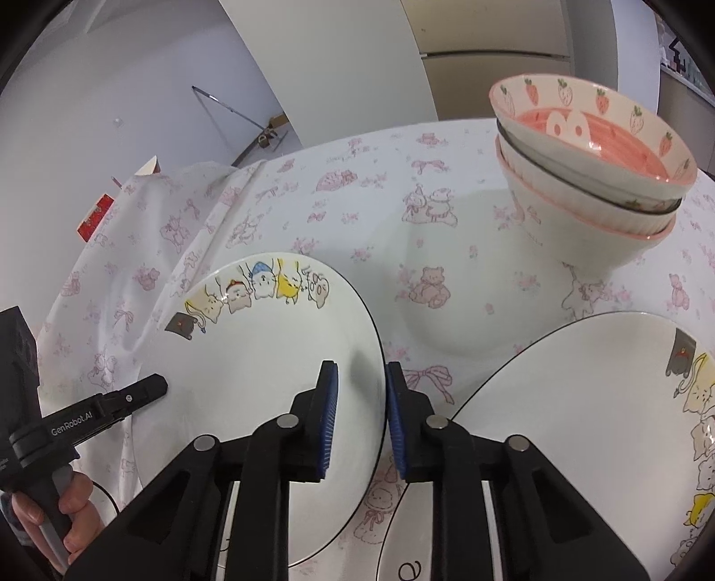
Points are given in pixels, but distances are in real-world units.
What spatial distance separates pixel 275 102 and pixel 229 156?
1091 millimetres

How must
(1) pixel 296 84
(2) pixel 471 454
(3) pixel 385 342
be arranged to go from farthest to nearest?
(1) pixel 296 84 → (3) pixel 385 342 → (2) pixel 471 454

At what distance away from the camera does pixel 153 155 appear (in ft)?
5.314

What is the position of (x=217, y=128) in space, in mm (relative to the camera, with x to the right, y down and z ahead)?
(-1422, -1737, 2163)

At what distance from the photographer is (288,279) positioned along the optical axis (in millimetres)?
177

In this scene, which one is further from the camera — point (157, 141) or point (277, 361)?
point (157, 141)

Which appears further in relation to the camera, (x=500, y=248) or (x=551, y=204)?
(x=500, y=248)

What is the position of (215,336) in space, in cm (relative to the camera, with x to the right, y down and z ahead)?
(-11.0, 3.0, 19.4)

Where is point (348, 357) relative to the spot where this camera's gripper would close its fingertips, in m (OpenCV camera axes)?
(-0.005, -0.006, 0.009)

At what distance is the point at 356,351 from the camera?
13.2 cm

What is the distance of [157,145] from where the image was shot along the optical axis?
5.356 ft

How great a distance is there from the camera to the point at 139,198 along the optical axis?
0.827ft

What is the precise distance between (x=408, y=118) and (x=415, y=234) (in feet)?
4.913

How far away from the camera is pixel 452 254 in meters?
0.171

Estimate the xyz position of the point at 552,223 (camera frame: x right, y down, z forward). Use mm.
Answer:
(94, -36, 103)

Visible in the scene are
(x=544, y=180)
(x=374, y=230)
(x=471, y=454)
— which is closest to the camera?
(x=471, y=454)

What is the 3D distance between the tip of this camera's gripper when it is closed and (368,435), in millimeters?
31

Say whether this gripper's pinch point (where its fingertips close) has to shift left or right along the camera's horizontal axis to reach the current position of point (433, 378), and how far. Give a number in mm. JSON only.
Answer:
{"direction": "right", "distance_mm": 39}

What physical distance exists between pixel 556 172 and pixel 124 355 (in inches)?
14.56

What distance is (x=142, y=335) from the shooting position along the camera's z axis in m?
0.225

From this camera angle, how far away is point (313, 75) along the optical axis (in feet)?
3.745

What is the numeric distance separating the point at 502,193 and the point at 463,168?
4.9 centimetres

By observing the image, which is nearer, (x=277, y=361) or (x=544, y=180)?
(x=544, y=180)

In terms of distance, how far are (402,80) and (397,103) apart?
0.156 meters

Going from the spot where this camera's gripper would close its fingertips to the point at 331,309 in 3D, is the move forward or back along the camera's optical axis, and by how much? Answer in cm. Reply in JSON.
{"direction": "forward", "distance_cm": 2.5}

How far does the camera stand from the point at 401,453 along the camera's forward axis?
0.228ft

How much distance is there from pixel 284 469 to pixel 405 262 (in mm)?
146
